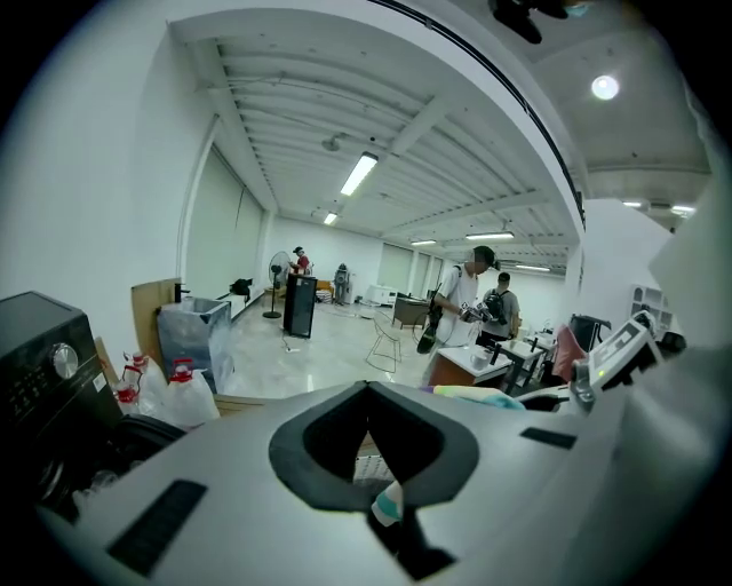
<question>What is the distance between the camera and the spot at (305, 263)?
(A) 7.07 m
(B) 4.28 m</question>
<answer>B</answer>
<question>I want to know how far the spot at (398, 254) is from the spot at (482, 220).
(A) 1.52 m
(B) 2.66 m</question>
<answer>B</answer>
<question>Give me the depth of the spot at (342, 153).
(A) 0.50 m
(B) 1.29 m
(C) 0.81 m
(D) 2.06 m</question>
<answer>D</answer>
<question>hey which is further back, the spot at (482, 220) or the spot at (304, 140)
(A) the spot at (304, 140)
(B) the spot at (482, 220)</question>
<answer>B</answer>
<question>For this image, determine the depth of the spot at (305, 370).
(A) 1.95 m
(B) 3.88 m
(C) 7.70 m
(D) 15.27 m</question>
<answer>A</answer>
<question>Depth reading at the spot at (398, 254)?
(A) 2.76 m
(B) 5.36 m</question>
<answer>B</answer>
